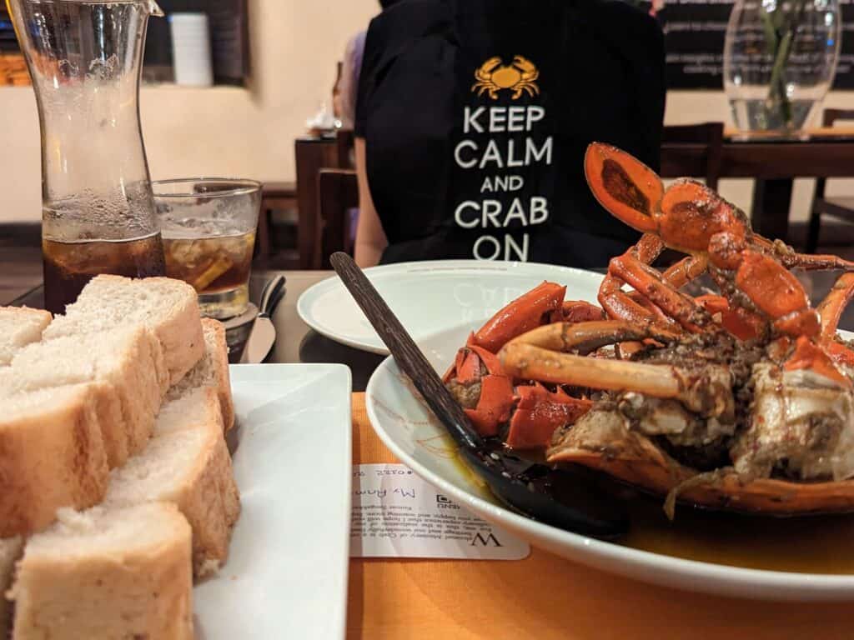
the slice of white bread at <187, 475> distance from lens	18.2 inches.
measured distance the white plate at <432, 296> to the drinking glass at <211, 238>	6.7 inches.
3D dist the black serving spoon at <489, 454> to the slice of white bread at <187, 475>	5.8 inches.
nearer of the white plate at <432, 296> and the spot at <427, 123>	The white plate at <432, 296>.
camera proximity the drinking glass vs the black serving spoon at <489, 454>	The black serving spoon.
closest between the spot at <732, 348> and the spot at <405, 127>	The spot at <732, 348>.
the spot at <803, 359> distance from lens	17.4 inches.
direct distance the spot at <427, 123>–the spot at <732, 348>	24.1 inches.
